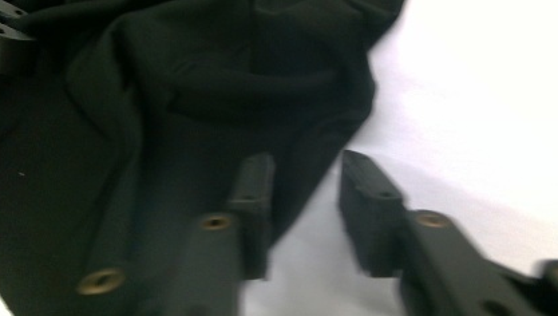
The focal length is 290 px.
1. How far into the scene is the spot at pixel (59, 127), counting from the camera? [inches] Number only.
5.4
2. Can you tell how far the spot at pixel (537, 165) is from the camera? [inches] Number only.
4.7
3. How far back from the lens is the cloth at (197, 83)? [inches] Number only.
4.9
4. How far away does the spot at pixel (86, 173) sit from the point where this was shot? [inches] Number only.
4.6
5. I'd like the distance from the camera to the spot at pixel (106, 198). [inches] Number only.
4.3
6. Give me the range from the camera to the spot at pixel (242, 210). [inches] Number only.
2.7
